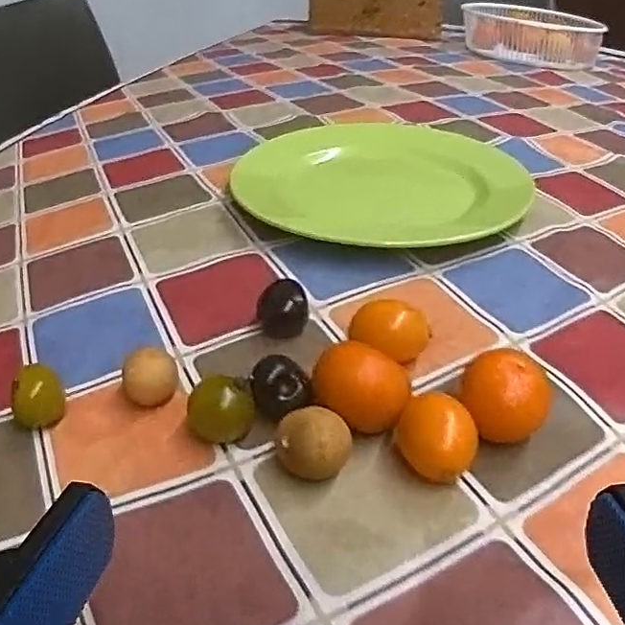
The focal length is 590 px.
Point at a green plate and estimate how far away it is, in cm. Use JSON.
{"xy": [386, 186], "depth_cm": 43.8}
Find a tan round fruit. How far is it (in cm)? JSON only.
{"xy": [312, 441], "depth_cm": 21.4}
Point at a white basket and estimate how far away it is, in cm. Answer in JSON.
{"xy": [514, 34], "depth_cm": 87.2}
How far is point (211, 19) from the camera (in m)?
1.840
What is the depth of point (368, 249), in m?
0.369
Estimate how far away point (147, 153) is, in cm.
51.8
